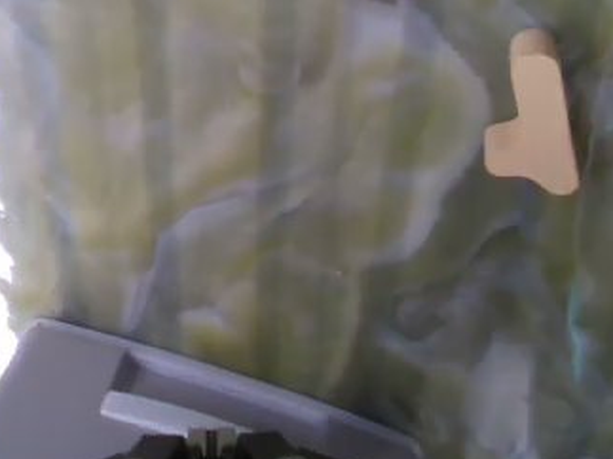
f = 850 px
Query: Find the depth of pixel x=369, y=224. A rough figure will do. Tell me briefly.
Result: It's about 291 mm away.
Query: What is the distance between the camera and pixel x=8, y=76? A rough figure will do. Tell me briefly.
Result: Pixel x=8, y=76 sits about 275 mm away.
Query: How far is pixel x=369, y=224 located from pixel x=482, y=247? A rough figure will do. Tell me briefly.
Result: 38 mm
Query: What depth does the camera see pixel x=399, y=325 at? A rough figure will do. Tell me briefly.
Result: Roughly 319 mm.
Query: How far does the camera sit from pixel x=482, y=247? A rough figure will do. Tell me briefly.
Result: The camera is 290 mm from pixel x=482, y=247.
